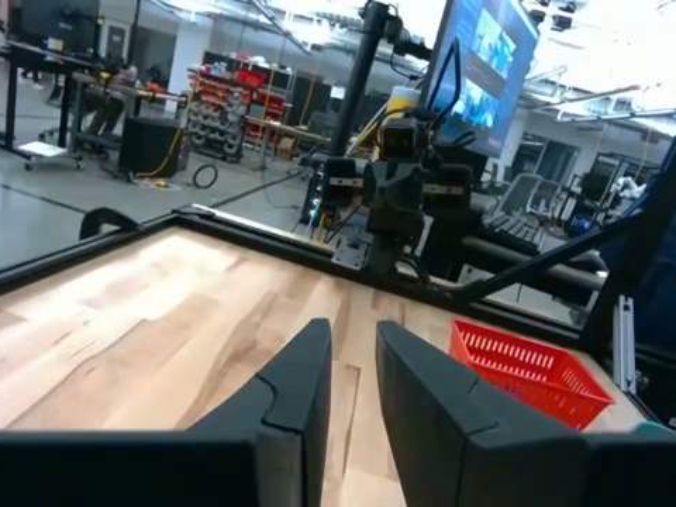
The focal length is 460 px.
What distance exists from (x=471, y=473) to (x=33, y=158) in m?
3.413

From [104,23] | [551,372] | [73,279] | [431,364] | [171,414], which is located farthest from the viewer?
[104,23]

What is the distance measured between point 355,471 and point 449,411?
9.82 inches

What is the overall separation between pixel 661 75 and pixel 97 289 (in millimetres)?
3694

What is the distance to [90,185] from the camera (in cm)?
270.7

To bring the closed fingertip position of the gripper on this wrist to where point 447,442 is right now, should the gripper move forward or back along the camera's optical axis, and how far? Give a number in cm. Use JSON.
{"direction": "back", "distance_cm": 4.5}

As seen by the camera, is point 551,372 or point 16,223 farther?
point 16,223

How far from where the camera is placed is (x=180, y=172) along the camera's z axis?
3.325 m

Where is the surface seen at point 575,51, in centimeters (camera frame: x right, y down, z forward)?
(158.4, -135.3, 313.4)

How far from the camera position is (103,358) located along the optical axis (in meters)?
0.313

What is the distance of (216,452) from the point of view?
0.035m

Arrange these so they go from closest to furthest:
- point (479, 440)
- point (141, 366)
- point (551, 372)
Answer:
point (479, 440) < point (141, 366) < point (551, 372)

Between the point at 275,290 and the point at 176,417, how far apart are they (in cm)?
19.9

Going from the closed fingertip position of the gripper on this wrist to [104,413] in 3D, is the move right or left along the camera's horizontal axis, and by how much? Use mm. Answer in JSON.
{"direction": "left", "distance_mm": 149}

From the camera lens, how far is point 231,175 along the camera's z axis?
11.651 feet

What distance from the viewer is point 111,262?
43.1cm

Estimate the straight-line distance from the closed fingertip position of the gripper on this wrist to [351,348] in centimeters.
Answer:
30.8

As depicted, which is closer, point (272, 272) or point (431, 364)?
point (431, 364)

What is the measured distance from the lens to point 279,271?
0.512 m

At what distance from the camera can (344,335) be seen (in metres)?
0.428

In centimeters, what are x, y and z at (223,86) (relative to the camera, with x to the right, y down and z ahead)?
(-90.5, -131.1, 354.2)

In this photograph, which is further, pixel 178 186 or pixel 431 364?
pixel 178 186

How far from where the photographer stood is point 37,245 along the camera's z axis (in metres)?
1.960

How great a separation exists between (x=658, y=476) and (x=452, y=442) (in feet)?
0.093

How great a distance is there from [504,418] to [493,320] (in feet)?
1.852

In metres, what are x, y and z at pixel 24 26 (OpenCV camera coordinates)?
(-2.145, -1.558, 2.985)

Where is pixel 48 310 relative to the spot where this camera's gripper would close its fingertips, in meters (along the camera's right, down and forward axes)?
(-0.231, 0.025, 0.233)
